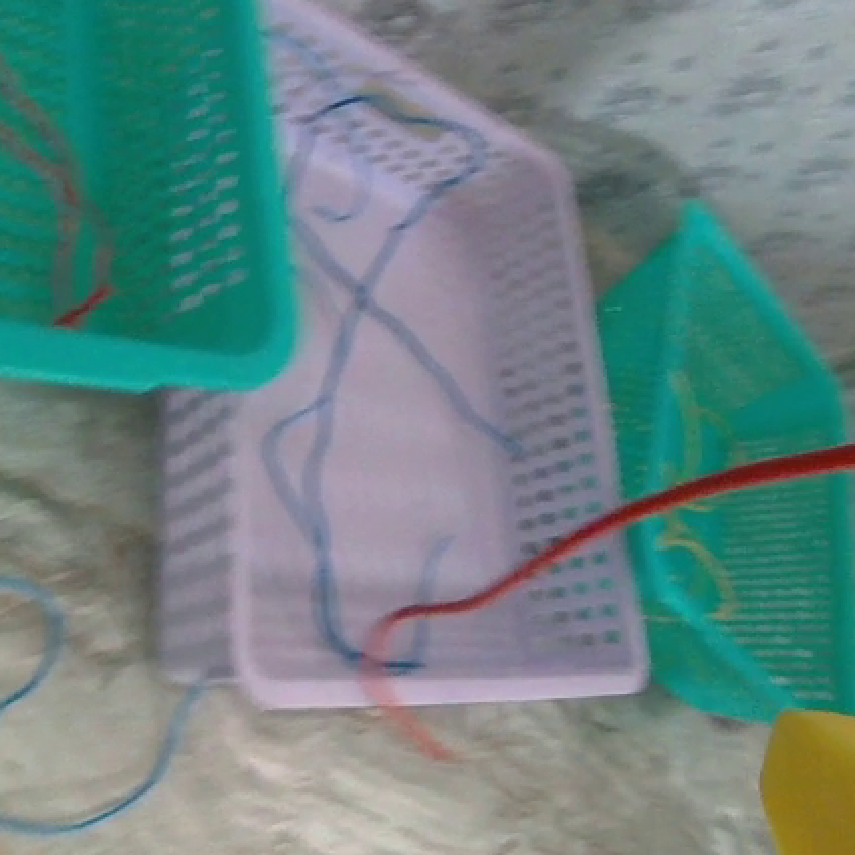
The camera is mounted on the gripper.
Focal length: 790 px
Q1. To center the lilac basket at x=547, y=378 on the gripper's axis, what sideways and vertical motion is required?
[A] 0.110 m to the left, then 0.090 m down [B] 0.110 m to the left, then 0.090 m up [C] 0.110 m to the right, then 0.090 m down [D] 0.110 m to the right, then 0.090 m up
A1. C

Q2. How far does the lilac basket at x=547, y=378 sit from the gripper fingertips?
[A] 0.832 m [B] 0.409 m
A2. B

